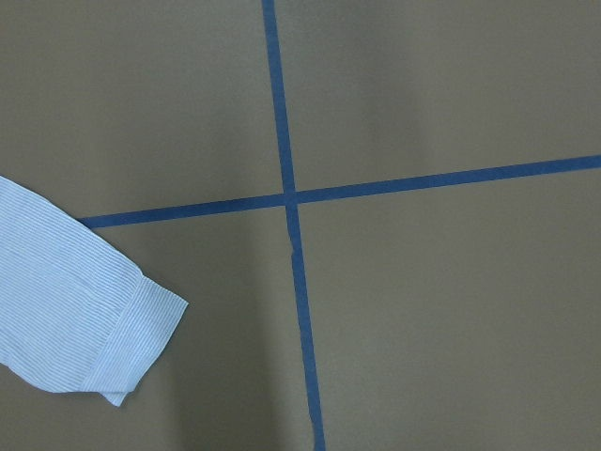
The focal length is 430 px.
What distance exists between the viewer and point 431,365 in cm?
34.9

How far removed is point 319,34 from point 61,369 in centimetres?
34.8

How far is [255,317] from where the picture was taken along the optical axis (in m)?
0.355

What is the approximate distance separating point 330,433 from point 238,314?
0.122 metres

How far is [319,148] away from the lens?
35.1 cm

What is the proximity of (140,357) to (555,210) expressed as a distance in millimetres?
355

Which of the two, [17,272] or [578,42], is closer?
[578,42]

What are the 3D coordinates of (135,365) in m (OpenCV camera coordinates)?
(-0.137, 0.117, 0.358)

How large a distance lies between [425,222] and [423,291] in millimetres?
56

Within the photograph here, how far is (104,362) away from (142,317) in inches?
1.91

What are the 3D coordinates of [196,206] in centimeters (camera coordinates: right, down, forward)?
(-8.6, -1.5, 35.7)

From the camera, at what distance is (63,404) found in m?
0.364

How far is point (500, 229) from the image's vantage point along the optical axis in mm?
346

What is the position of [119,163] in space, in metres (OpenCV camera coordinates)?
(-0.150, -0.051, 0.359)

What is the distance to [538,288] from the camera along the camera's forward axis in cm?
34.5

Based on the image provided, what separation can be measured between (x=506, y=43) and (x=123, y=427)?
44.1 cm

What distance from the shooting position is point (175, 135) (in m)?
0.357

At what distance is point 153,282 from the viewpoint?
1.174ft

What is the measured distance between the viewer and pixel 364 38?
34.9 centimetres
